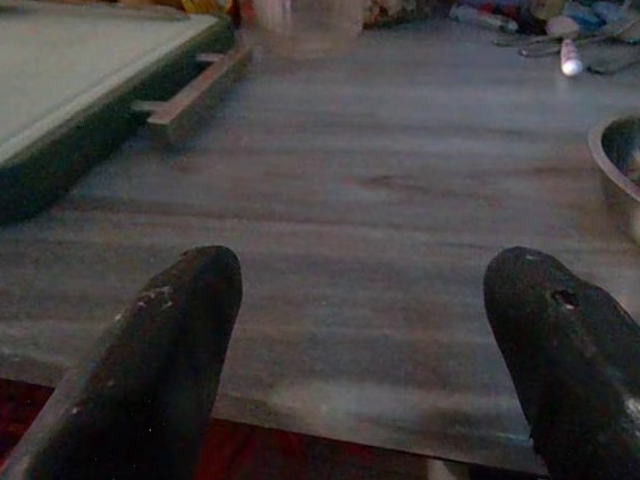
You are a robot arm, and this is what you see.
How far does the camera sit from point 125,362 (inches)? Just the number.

2.5

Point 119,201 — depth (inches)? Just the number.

7.4

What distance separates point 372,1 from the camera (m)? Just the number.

0.410

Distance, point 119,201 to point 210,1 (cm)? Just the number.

26.7

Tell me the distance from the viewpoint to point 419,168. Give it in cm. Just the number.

21.2

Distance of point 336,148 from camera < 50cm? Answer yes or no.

yes

